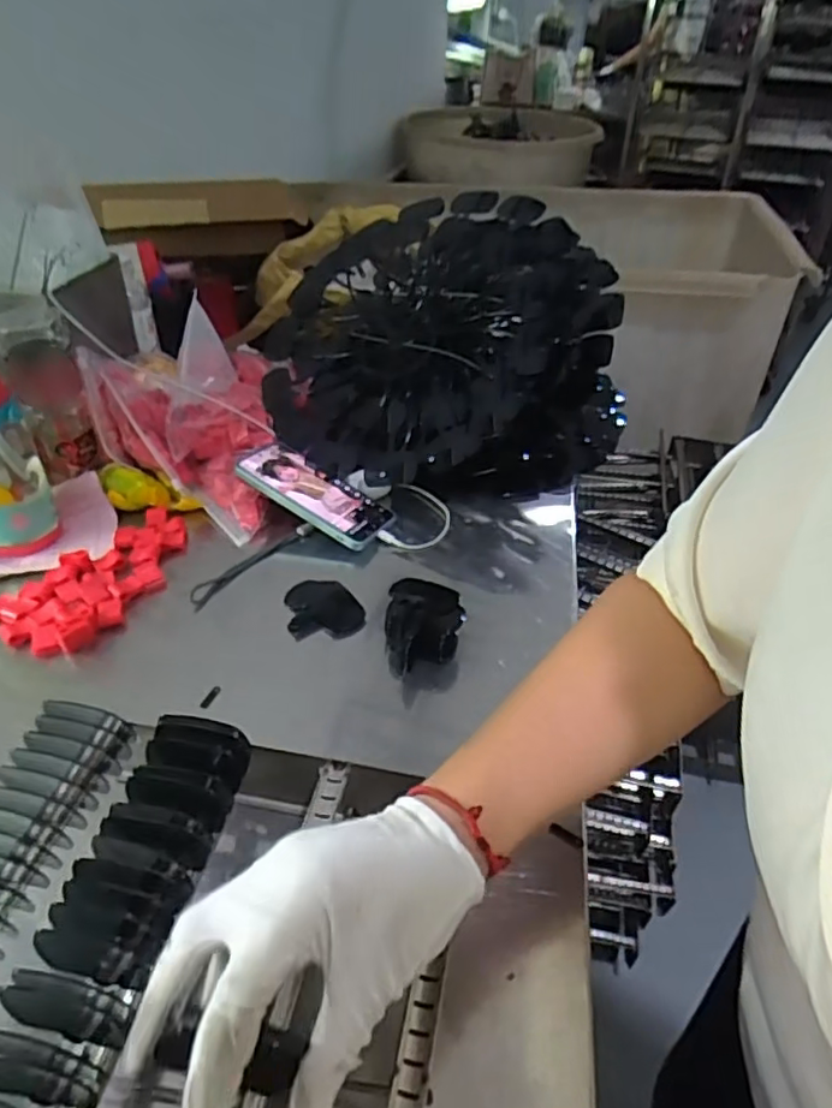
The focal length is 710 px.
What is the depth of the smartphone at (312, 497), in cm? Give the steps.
Edge pixels: (246, 455), (378, 535)
Real size parallel to the image plane ≈ 15.8 cm
Apparent size = √((378 - 246)² + (535 - 455)²) = 154 px
Depth = focal length · real size / apparent size = 710 · 15.8 / 154 = 72.8 cm
